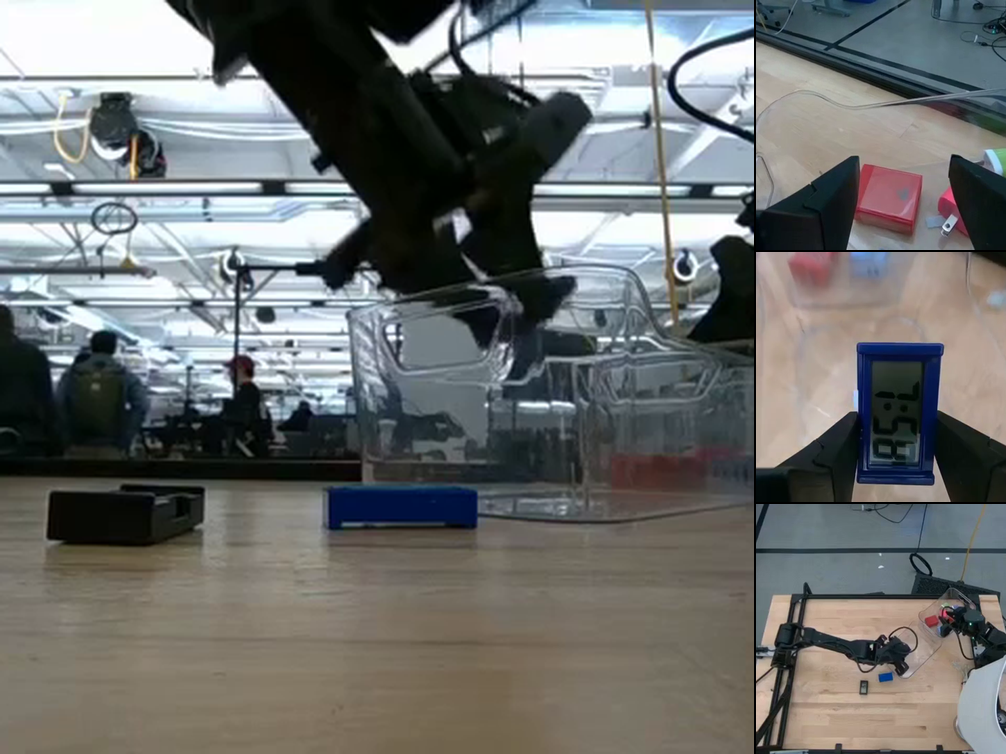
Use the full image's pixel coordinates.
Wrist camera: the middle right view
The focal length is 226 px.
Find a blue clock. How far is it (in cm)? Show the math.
Position in the image: (899, 412)
Edges: (897, 484), (899, 343)
Apparent span = sqrt((899 - 897)^2 + (484 - 343)^2) = 141 px
Actual span ≈ 5.9 cm
Depth = focal length * actual span / apparent span = 226 * 5.9 / 141 = 9.5 cm
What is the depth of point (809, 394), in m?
0.226
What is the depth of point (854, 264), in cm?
29.2
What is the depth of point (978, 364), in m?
0.255
